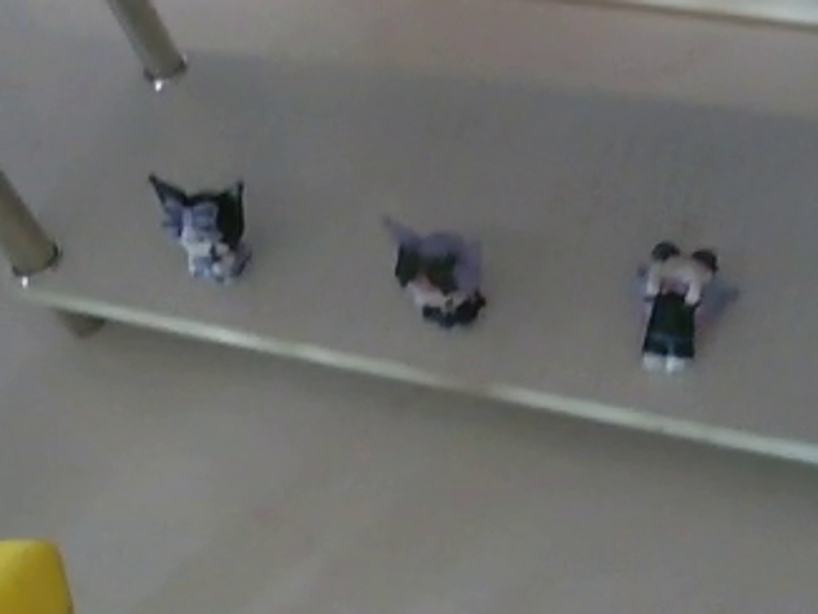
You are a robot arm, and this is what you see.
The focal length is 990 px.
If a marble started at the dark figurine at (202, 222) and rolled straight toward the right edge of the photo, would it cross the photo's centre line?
yes

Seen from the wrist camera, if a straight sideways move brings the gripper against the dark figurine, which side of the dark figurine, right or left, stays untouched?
left

